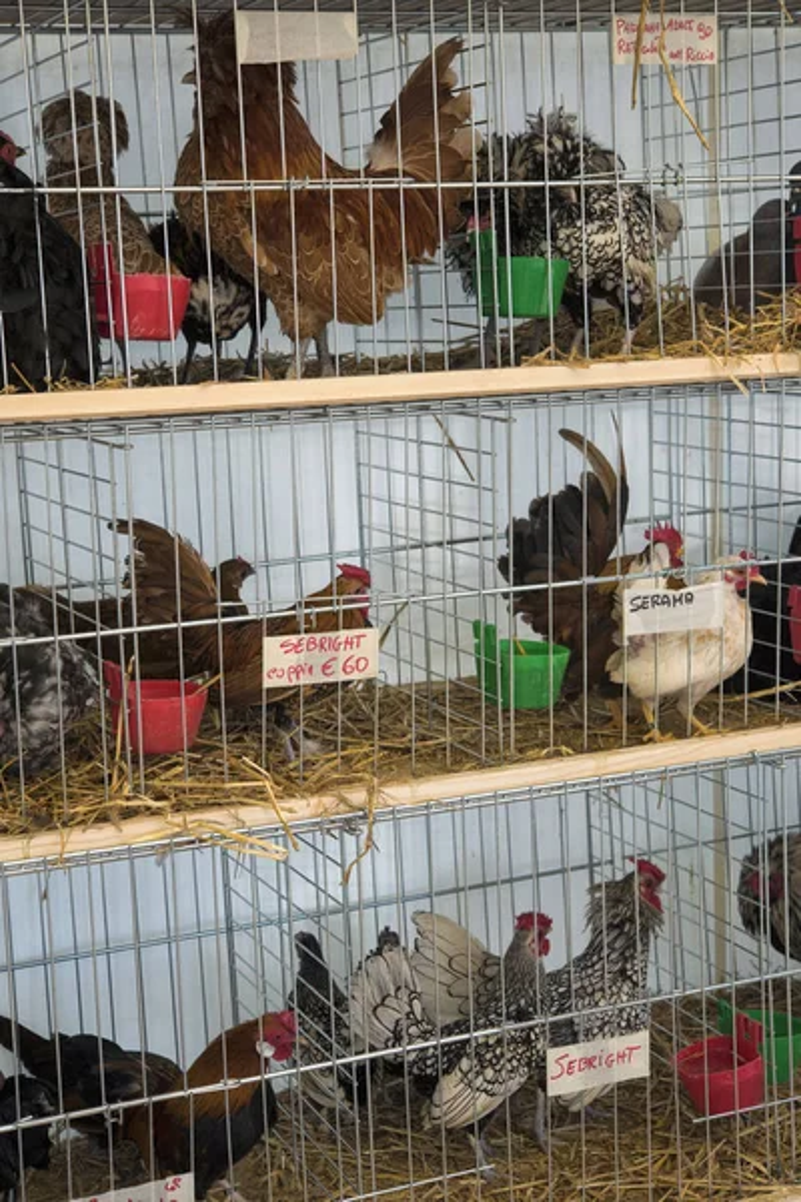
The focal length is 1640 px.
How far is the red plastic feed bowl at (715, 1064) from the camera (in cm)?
236.7
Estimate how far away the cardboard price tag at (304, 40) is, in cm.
184.6
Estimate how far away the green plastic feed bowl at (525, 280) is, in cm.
208.8
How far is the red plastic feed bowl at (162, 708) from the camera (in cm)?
193.7
